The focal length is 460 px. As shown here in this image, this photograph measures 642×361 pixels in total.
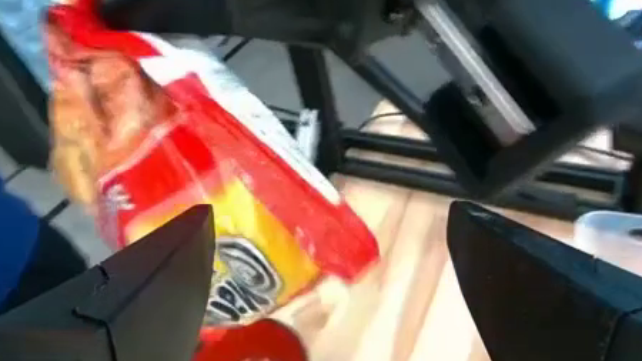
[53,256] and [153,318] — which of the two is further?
[53,256]

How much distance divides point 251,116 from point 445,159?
6.3 centimetres

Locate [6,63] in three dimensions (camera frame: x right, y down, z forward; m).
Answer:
(-1.303, -0.483, 1.812)

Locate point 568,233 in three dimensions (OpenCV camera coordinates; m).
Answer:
(0.261, 0.055, 0.506)

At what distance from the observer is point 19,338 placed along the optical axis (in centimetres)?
4.3

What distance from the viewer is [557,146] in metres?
0.099

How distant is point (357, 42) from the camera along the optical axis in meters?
0.139

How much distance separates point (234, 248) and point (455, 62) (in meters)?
0.073

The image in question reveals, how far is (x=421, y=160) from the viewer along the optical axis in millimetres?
617

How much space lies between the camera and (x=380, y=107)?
73.0 centimetres

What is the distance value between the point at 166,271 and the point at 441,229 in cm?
49.5

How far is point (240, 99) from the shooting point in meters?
0.114

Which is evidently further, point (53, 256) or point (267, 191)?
point (53, 256)

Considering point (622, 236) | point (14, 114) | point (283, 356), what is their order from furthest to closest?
1. point (14, 114)
2. point (622, 236)
3. point (283, 356)

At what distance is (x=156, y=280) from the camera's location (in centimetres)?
7.3

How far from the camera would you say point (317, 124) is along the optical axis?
59.0 centimetres

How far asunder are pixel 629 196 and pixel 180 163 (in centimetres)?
49.9
